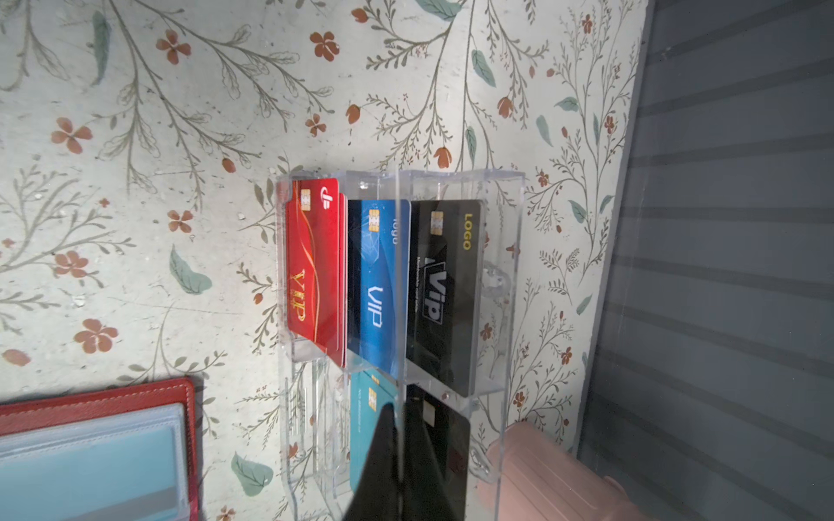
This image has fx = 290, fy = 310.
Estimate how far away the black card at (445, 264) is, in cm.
14.0
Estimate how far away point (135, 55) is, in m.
0.14
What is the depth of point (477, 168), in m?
0.24
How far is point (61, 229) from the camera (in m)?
0.14
